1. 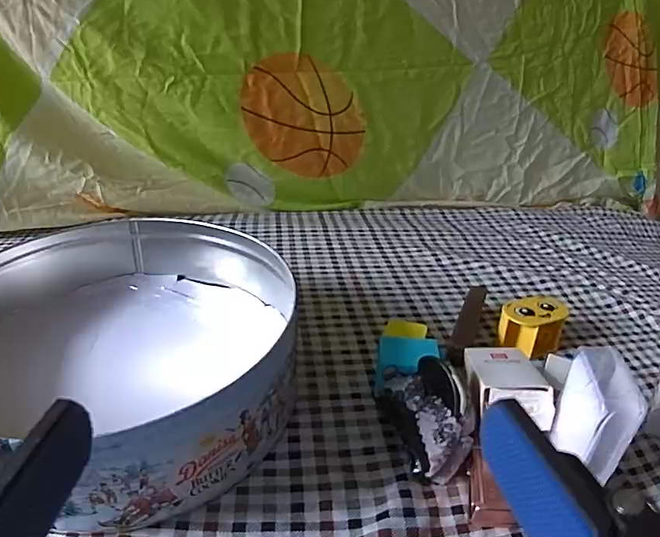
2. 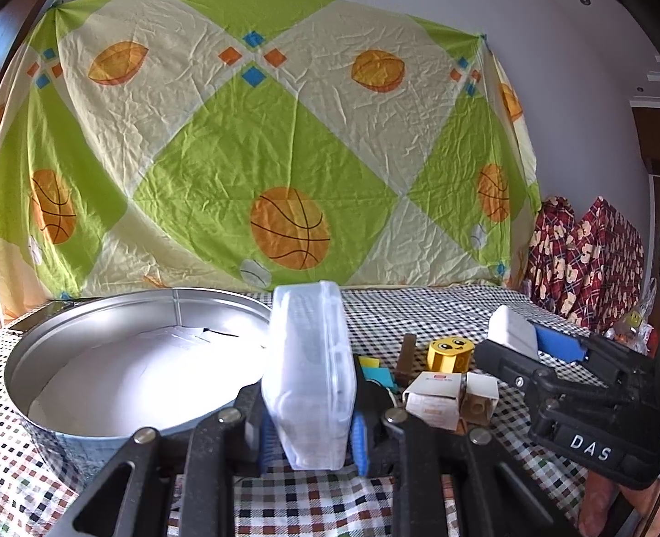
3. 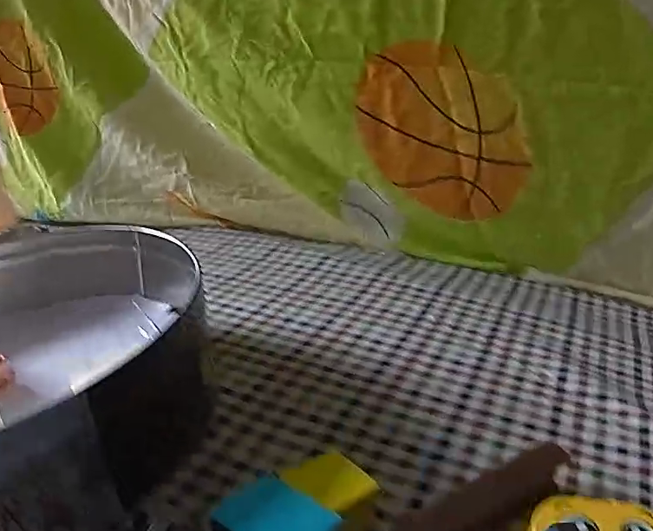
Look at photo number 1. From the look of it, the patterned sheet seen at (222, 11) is 18 in from the camera.
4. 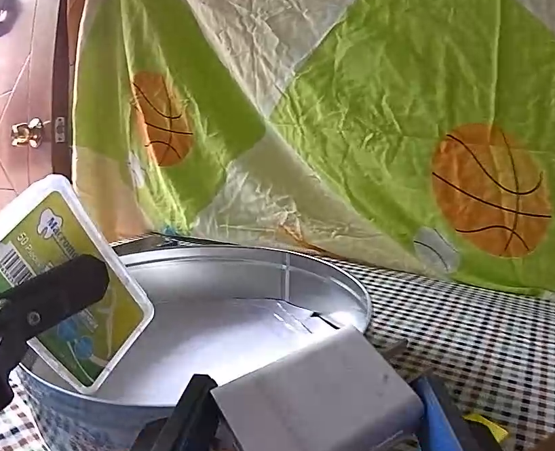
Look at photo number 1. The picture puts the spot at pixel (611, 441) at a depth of 7 in.
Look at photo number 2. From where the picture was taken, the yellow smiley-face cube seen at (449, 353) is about 11 in away.
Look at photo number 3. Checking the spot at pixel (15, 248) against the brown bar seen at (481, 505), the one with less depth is the brown bar seen at (481, 505).
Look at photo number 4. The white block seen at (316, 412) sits 4 in from the camera.
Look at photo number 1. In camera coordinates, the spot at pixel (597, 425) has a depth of 7 in.
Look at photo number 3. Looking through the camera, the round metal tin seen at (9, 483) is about 6 in away.
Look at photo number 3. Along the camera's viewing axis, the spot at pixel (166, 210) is 23 in out.
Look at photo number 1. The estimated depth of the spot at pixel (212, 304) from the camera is 15 in.
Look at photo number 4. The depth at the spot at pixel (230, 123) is 24 in.
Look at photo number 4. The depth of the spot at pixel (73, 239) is 6 in.
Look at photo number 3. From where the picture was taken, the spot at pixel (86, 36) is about 21 in away.
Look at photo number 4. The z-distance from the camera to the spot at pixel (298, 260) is 15 in.
